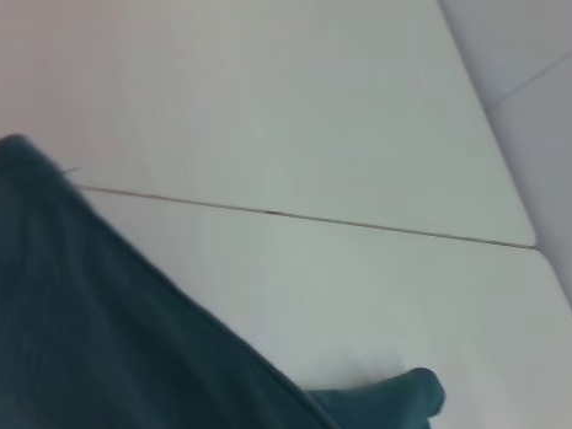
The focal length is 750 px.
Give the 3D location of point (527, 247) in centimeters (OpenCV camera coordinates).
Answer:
(28.1, 3.9, 86.4)

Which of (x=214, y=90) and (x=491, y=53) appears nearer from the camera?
(x=214, y=90)

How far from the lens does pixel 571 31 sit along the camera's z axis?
910 millimetres

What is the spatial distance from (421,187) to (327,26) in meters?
0.19

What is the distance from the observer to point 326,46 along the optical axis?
0.76 meters

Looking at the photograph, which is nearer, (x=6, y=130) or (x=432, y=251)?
(x=6, y=130)

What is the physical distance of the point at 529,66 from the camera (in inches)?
37.31

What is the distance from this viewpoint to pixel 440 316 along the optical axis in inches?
26.03

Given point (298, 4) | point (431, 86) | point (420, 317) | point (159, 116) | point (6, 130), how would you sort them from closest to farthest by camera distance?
1. point (6, 130)
2. point (159, 116)
3. point (420, 317)
4. point (298, 4)
5. point (431, 86)

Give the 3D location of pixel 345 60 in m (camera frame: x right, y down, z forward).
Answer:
(0.060, -0.157, 0.769)

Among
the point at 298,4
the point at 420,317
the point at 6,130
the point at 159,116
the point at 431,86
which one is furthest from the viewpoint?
the point at 431,86

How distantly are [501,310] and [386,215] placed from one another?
0.17 m

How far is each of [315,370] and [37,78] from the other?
0.854ft

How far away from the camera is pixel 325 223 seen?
0.61 metres

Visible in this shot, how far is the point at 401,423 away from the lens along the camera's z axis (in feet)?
1.71

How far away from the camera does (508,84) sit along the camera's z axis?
3.173 ft

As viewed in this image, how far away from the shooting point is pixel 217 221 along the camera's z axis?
1.705 feet

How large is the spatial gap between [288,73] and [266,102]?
2.34 inches

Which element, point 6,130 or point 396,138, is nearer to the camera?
point 6,130

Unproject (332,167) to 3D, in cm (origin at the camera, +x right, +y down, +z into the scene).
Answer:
(4.1, -4.1, 65.5)

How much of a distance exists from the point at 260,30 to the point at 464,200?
0.29 m

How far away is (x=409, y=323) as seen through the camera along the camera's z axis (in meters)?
0.62

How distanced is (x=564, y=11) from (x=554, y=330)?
394 millimetres
